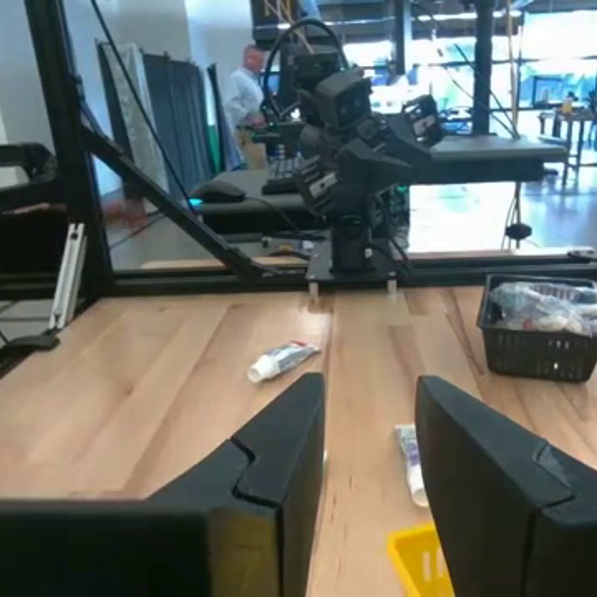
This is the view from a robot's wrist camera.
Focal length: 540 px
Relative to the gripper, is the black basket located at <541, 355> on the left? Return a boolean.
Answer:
false
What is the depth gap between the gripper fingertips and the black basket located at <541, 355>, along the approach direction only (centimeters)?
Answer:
33.2 cm.
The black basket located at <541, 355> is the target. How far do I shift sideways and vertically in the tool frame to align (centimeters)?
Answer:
Right by 17.6 cm; down by 15.5 cm.
